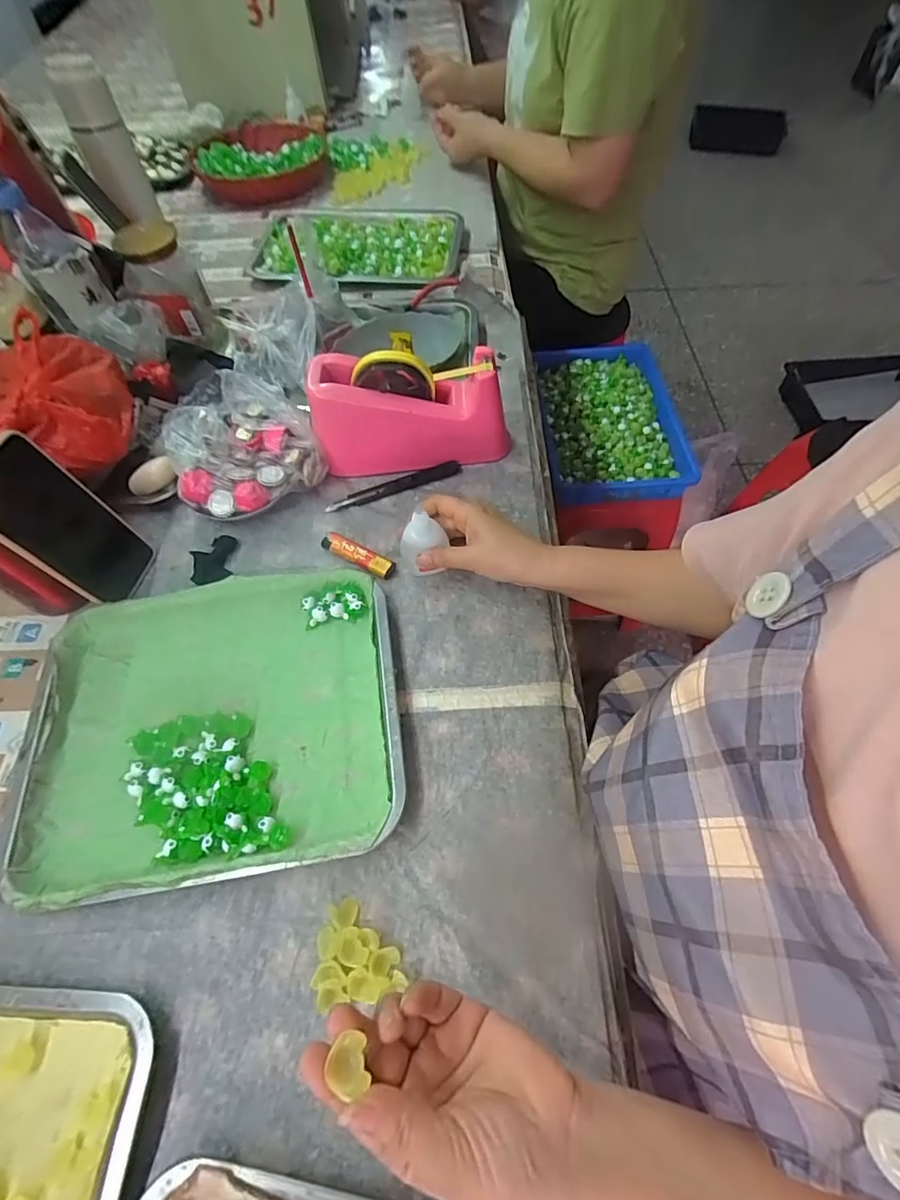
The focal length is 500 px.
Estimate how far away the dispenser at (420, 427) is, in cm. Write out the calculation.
Edges: (310, 418), (502, 400)
Actual size parallel to the image plane ≈ 19.9 cm
Size in pixels = √((502 − 310)² + (418 − 400)²) = 193 px
Distance = focal length × actual size ÷ size in pixels = 500 × 19.9 ÷ 193 = 51.6 cm
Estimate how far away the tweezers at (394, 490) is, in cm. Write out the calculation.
Edges: (326, 509), (461, 465)
Actual size parallel to the image plane ≈ 15.4 cm
Size in pixels = √((461 − 326)² + (509 − 465)²) = 142 px
Distance = focal length × actual size ÷ size in pixels = 500 × 15.4 ÷ 142 = 54.2 cm
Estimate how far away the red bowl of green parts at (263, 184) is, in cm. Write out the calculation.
Edges: (195, 172), (328, 154)
Actual size parallel to the image plane ≈ 24.4 cm
Size in pixels = √((328 − 195)² + (172 − 154)²) = 134 px
Distance = focal length × actual size ÷ size in pixels = 500 × 24.4 ÷ 134 = 91.0 cm
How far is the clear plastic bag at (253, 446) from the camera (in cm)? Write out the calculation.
Edges: (177, 491), (312, 427)
Actual size parallel to the image plane ≈ 15.8 cm
Size in pixels = √((312 − 177)² + (491 − 427)²) = 149 px
Distance = focal length × actual size ÷ size in pixels = 500 × 15.8 ÷ 149 = 53.0 cm
